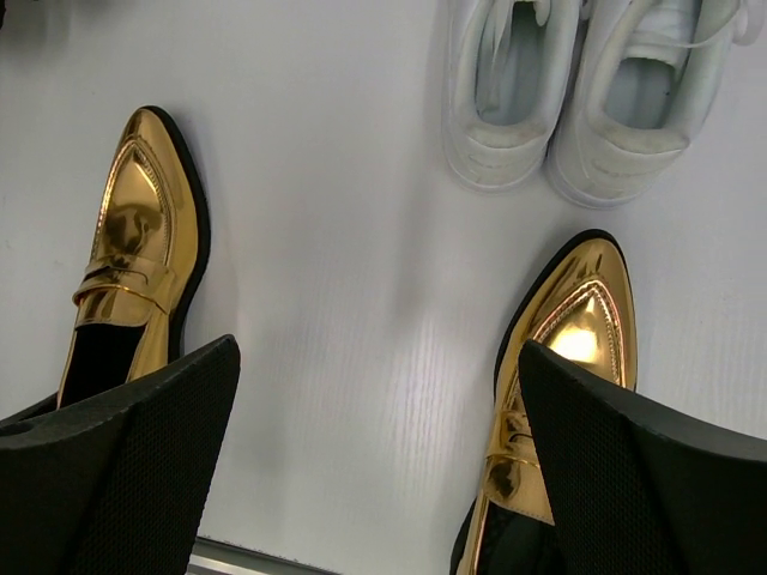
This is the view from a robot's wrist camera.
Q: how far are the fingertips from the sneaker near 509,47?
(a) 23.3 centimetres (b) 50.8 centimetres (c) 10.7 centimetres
a
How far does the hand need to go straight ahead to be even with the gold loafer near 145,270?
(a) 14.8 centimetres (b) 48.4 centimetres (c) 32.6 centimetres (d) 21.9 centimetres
a
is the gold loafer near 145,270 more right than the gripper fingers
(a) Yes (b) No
b
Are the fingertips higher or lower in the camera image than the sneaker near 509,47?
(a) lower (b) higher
a
